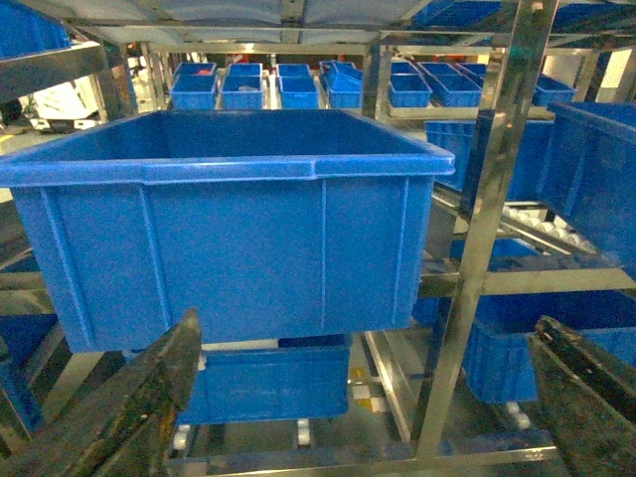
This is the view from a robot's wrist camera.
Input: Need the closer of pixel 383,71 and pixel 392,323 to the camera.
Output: pixel 392,323
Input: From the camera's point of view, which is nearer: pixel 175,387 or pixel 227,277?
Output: pixel 175,387
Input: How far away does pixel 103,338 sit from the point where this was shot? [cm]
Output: approximately 34.7cm
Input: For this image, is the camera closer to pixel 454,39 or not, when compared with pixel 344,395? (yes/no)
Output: no
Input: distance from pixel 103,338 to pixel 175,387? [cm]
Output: approximately 31.2cm
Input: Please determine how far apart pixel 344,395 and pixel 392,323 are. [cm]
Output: approximately 47.4cm
